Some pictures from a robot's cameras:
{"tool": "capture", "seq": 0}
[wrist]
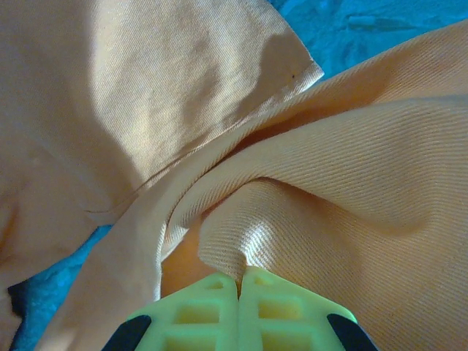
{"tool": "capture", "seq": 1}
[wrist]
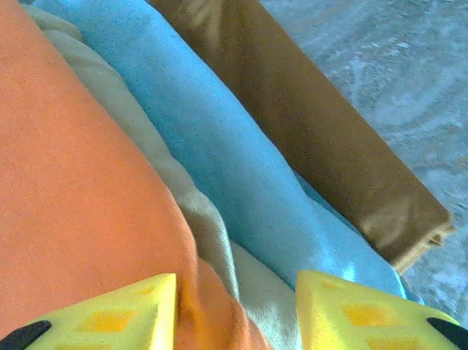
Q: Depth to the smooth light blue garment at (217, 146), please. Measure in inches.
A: 6.1 inches.
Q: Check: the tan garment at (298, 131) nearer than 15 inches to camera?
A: Yep.
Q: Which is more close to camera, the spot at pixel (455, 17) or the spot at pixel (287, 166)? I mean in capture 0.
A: The spot at pixel (287, 166).
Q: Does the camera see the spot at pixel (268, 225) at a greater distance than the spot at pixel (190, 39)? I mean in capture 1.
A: Nope.
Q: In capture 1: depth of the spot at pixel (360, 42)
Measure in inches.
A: 8.4 inches.
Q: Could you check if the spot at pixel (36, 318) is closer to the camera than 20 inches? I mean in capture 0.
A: Yep.
